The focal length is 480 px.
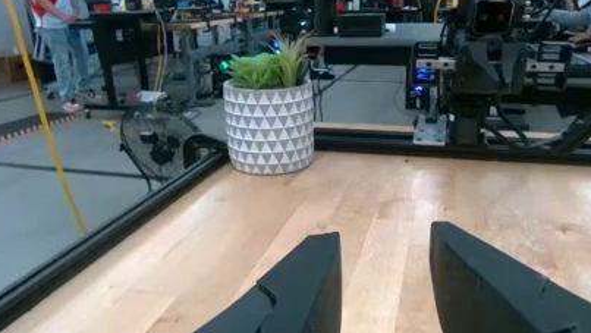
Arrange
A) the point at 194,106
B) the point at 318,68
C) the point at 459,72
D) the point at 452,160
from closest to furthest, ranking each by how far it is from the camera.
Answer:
1. the point at 459,72
2. the point at 452,160
3. the point at 318,68
4. the point at 194,106

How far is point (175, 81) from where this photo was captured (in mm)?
4787

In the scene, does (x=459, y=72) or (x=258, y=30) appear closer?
(x=459, y=72)

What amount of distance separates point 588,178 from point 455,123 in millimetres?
206

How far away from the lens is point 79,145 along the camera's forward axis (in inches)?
149.19

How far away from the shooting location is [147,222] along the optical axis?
1.870 ft

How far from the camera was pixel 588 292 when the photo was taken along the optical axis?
0.394 meters

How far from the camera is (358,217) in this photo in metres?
0.552

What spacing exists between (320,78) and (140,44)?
3.591 meters

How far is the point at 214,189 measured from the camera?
655 mm

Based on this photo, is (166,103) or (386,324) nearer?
(386,324)

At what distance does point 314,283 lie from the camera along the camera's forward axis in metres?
0.075

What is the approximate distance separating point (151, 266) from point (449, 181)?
0.397 meters

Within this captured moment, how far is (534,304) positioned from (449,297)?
0.026m

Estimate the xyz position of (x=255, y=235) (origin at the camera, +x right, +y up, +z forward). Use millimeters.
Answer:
(-42, -75, 527)

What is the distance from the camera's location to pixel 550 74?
0.551m

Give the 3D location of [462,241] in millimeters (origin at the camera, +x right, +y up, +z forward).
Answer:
(33, -15, 90)

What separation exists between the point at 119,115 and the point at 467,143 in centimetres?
427.8

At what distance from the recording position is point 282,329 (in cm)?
6.2

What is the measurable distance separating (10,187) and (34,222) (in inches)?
25.29

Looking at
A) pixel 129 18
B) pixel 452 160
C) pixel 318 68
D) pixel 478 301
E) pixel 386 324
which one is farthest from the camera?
pixel 129 18

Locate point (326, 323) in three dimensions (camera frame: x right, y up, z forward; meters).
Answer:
(0.005, -0.026, 0.079)
